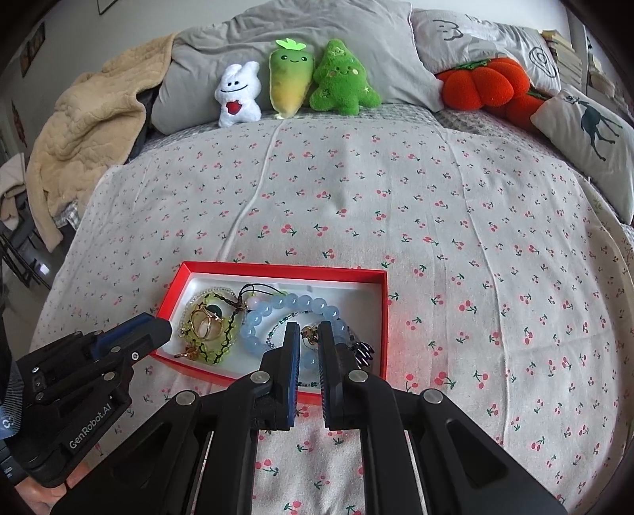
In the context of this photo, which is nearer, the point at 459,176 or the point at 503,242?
the point at 503,242

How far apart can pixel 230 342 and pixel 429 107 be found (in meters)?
0.762

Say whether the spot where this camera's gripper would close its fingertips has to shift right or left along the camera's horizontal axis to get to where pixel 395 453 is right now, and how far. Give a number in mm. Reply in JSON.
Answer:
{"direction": "right", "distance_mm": 20}

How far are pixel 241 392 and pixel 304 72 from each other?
620 millimetres

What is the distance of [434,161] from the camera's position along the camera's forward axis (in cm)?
30.5

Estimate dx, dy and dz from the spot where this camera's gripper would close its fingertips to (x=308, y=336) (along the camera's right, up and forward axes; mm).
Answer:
(-2, -12, 39)

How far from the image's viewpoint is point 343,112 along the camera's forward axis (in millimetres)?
480

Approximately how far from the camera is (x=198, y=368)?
6.02 inches

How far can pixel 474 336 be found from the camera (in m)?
0.174

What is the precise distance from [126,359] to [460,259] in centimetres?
29.7

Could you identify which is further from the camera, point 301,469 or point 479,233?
point 479,233

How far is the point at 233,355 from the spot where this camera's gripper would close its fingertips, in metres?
0.074

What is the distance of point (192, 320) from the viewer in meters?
0.186

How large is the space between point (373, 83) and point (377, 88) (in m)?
0.018

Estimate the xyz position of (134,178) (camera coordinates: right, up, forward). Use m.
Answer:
(-0.408, 0.209, 0.431)

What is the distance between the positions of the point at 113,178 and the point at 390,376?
0.773 m

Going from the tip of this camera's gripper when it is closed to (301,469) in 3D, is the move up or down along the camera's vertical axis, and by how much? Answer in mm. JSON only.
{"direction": "down", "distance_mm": 115}

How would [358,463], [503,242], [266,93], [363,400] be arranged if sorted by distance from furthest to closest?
1. [266,93]
2. [503,242]
3. [358,463]
4. [363,400]

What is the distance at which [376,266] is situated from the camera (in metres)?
0.232

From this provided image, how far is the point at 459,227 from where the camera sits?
0.257 metres

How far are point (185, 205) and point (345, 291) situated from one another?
31.2 cm

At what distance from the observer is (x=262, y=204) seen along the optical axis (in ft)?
1.042

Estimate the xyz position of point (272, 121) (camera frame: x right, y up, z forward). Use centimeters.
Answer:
(-7.5, 29.1, 41.8)

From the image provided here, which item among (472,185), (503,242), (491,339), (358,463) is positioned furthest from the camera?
(472,185)

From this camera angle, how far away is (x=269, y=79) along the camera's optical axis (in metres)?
0.472

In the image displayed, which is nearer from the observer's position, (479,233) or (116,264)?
(479,233)

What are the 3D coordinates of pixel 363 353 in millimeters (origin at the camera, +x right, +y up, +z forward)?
(32, -52, 140)
